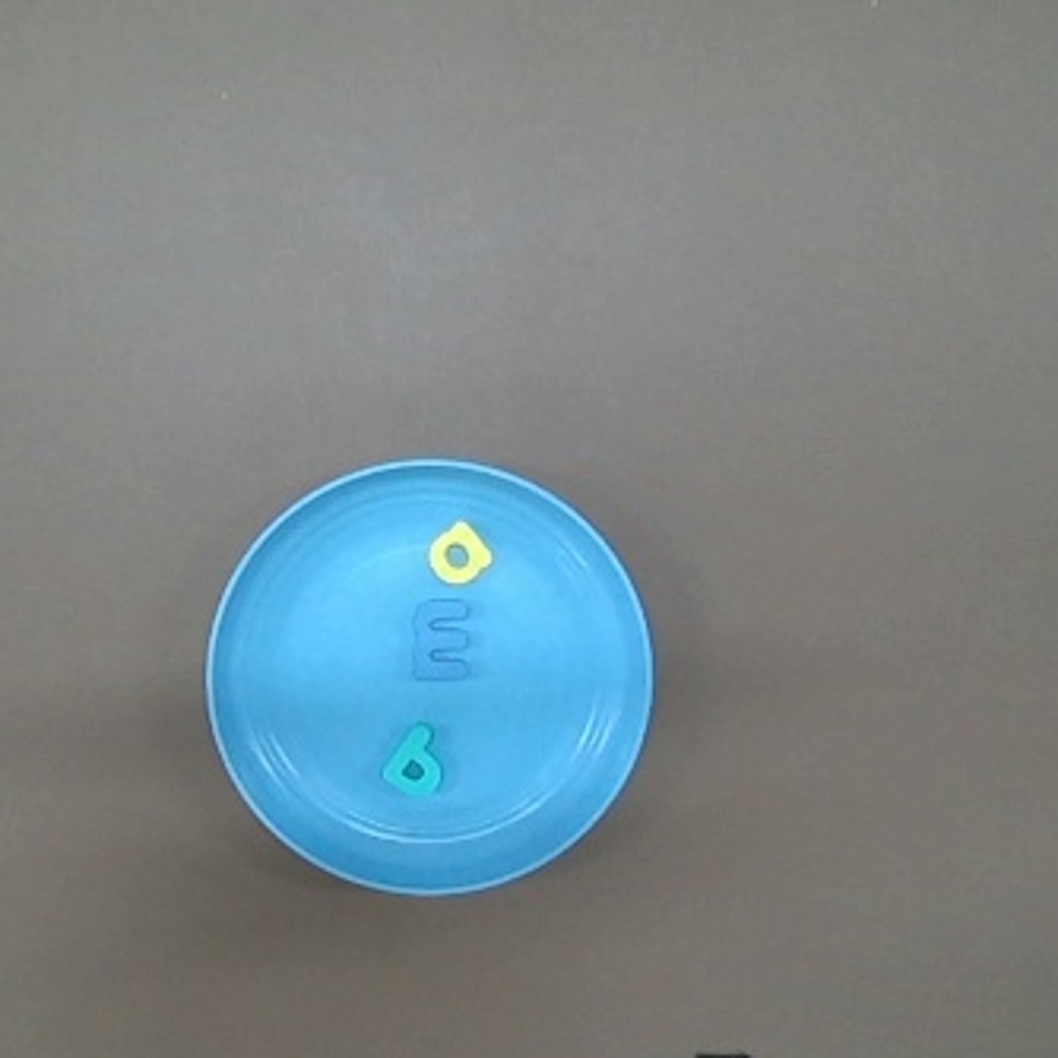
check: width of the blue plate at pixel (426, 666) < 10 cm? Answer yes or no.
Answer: No.
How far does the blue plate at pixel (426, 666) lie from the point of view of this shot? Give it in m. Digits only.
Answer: 0.561
